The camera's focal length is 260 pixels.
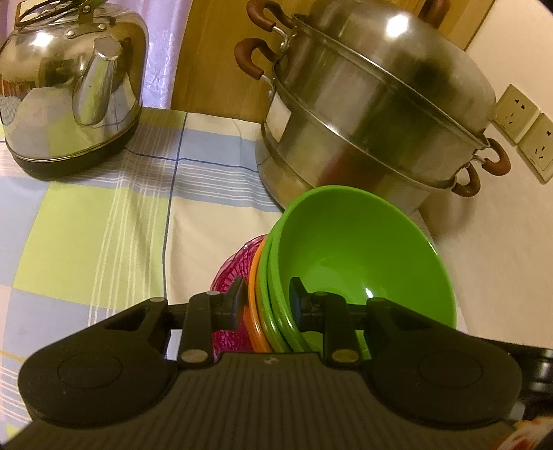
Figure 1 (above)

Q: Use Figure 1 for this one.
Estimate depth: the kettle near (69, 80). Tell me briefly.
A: I'd estimate 170 millimetres.
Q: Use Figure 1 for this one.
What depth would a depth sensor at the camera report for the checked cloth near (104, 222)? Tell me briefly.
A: 245 millimetres.
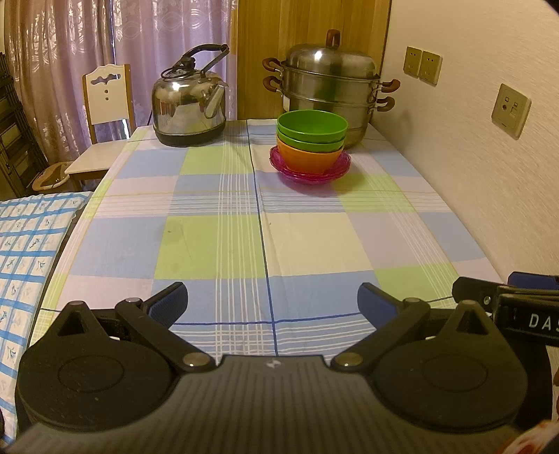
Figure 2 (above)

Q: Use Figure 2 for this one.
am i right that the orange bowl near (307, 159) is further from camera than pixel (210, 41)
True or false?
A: false
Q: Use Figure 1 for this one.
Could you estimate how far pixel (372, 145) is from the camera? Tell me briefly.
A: That's 219 millimetres.
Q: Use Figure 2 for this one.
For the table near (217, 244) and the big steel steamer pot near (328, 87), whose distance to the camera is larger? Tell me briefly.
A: The farther one is the big steel steamer pot.
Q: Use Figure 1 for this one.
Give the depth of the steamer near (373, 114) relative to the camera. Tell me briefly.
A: Roughly 202 millimetres from the viewpoint.
